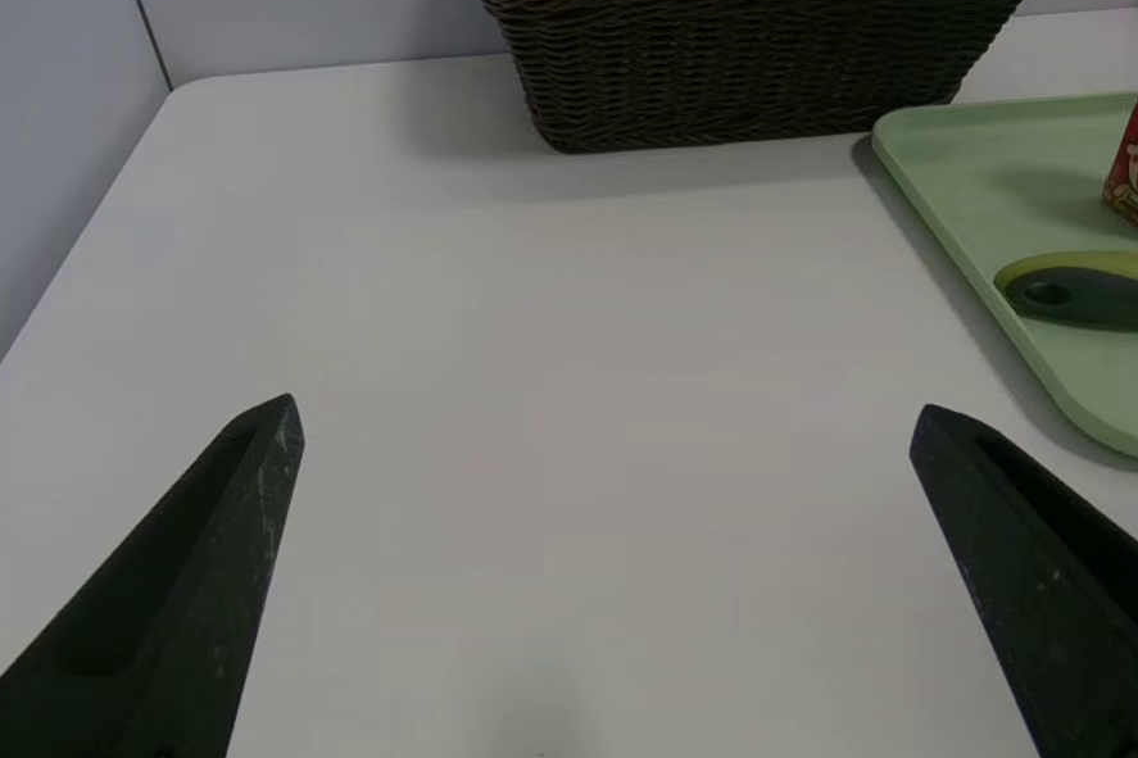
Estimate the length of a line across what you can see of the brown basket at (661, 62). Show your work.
Actual span ≈ 24.1 cm
Edge pixels: (517, 66), (970, 66)
Span in the image = 970 − 517 = 453 px
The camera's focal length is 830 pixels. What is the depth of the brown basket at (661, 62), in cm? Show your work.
Distance from the camera = focal length × actual span ÷ span in the image = 830 × 24.1 ÷ 453 = 44.2 cm
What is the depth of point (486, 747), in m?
0.229
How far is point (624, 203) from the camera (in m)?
0.429
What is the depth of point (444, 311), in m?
0.373
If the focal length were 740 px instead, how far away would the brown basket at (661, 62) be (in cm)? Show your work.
Distance from the camera = focal length × actual span ÷ span in the image = 740 × 24.1 ÷ 453 = 39.4 cm
